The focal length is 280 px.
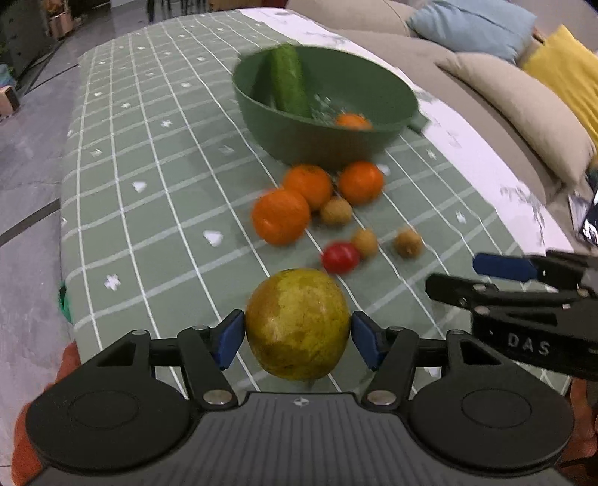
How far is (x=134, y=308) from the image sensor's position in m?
0.187

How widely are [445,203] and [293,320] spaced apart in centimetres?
24.9

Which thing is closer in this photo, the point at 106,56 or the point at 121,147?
the point at 121,147

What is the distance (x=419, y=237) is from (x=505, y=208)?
7.85 inches

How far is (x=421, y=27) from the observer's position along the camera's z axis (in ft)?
2.321

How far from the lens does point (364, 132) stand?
0.201m

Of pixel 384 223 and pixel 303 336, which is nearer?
pixel 303 336

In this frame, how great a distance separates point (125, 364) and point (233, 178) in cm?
21.5

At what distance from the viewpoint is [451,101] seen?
1.453 ft

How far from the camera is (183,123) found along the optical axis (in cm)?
29.9

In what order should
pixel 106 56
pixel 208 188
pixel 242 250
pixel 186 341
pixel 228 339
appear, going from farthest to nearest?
pixel 106 56 > pixel 208 188 > pixel 242 250 > pixel 228 339 > pixel 186 341

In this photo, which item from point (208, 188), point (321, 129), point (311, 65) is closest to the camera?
point (321, 129)

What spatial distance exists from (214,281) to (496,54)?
1.055 metres

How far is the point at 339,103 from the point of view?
13.31 inches

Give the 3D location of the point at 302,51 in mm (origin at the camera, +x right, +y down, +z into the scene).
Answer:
(3, -251, 289)

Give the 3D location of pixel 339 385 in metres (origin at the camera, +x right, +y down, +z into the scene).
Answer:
(0.029, 0.098, 0.184)

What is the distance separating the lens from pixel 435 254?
0.818 ft

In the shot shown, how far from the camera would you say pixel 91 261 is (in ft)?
0.643

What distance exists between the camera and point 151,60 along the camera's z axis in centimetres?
39.4

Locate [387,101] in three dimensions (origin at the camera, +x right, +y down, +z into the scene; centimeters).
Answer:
(10.5, -17.8, 29.1)

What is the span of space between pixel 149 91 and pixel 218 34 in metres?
0.293

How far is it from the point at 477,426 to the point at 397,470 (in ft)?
0.071

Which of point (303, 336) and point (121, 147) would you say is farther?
point (121, 147)
